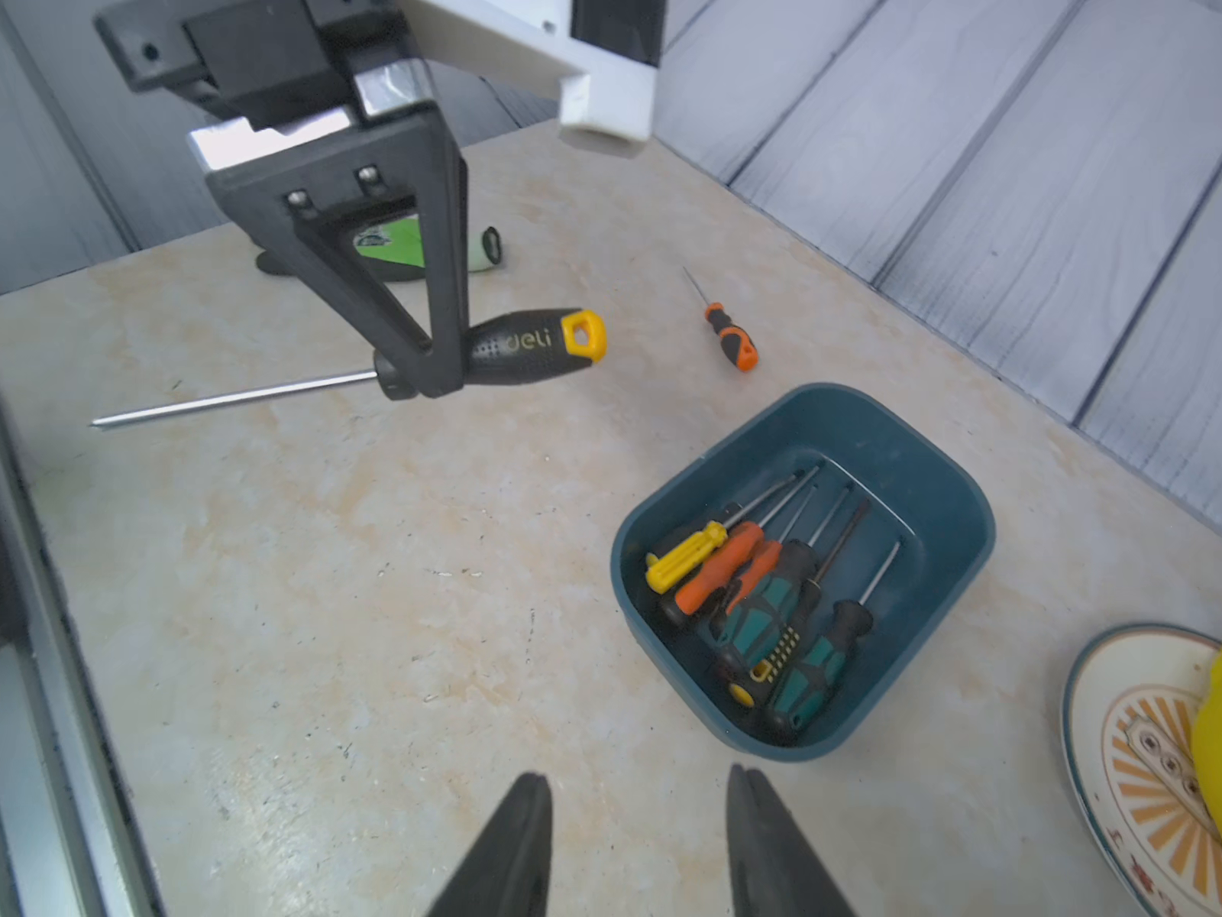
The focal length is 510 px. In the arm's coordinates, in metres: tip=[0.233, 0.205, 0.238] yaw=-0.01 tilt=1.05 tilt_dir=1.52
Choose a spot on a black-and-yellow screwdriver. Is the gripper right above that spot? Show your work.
Black-and-yellow screwdriver: at (522, 345)
Where the gripper would land: (611, 829)
Error right in the picture ≈ -0.044 m
Error up in the picture ≈ 0.133 m
Picture right, in the arm's axes = (cos(yaw), sin(yaw)) = (cos(-0.01), sin(-0.01)) = (1.000, -0.010)
Picture up, in the arm's axes = (-sin(yaw), cos(yaw)) = (0.010, 1.000)
Move = error right · picture right + error up · picture up = -0.044 · (1.000, -0.010) + 0.133 · (0.010, 1.000) = (-0.043, 0.133) m
New position = tip + move = (0.233, 0.205) + (-0.043, 0.133) = (0.190, 0.338) m
Distance to move = √((-0.043)² + 0.133²) = 0.140 m
Lined up (within 0.02 m)? 0.140 ≥ 0.02, so no
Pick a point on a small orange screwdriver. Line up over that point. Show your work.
Small orange screwdriver: at (728, 337)
Where the gripper would land: (611, 829)
Error right in the picture ≈ 0.089 m
Error up in the picture ≈ 0.349 m
Picture right, in the arm's axes = (cos(yaw), sin(yaw)) = (cos(-0.01), sin(-0.01)) = (1.000, -0.010)
Picture up, in the arm's axes = (-sin(yaw), cos(yaw)) = (0.010, 1.000)
Move = error right · picture right + error up · picture up = 0.089 · (1.000, -0.010) + 0.349 · (0.010, 1.000) = (0.092, 0.348) m
New position = tip + move = (0.233, 0.205) + (0.092, 0.348) = (0.325, 0.553) m
Distance to move = √(0.092² + 0.348²) = 0.360 m
Lined up to begin with (within 0.02 m)? 0.360 ≥ 0.02, so no
